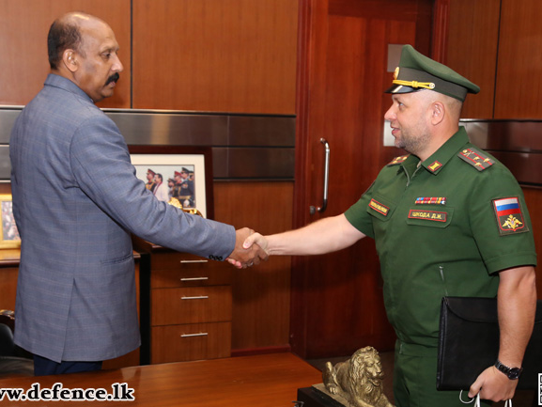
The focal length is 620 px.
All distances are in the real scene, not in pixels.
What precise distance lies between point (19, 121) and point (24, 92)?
4.80 ft

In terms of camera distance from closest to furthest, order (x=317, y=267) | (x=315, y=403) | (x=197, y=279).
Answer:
(x=315, y=403) < (x=197, y=279) < (x=317, y=267)

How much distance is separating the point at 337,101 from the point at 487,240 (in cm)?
267

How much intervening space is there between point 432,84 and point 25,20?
258cm

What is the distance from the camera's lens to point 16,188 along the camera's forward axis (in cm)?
232

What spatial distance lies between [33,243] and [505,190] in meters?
1.60

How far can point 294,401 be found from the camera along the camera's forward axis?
69.5 inches

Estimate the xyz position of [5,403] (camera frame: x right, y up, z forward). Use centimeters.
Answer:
(-75, -56, 174)

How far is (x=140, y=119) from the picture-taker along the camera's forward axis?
385 centimetres

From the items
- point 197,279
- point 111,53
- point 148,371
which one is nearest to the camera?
point 148,371

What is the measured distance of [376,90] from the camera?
443 centimetres

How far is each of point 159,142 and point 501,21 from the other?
95.3 inches

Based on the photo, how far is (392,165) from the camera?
89.2 inches

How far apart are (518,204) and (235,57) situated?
8.69 ft

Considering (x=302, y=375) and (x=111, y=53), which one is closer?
(x=302, y=375)

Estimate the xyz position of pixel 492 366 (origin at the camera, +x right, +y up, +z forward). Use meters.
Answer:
(0.63, -0.46, 1.76)

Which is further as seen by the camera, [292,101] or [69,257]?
[292,101]

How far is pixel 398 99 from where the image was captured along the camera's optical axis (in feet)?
6.85

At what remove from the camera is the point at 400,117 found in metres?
2.07

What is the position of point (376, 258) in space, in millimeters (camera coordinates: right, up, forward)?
(769, -399, 4533)

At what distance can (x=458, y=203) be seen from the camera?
187cm

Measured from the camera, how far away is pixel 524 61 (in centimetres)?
398

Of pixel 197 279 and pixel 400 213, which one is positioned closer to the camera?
pixel 400 213
